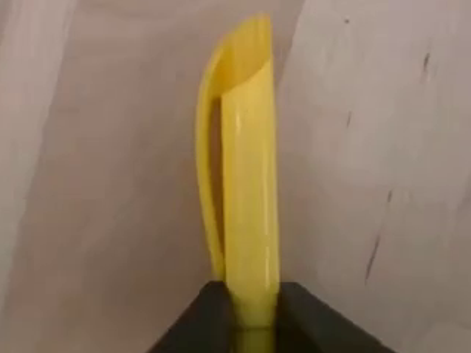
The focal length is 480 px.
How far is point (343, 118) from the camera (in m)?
0.114
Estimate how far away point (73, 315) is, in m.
0.116
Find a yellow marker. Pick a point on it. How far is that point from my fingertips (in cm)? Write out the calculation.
Where the fingertips would meet: at (247, 311), depth ≈ 10.9 cm
Yellow marker: at (241, 170), depth ≈ 10.0 cm
Forward = object depth - fingertip depth = 10.0 - 10.9 = -0.9 cm
Right of the fingertips ≈ -0.2 cm
Down from the fingertips ≈ -3.1 cm
Distance = √(forward² + right² + down²) = √((-0.9)² + (-0.2)² + (-3.1)²) = 3.2 cm
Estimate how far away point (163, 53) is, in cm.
11.0
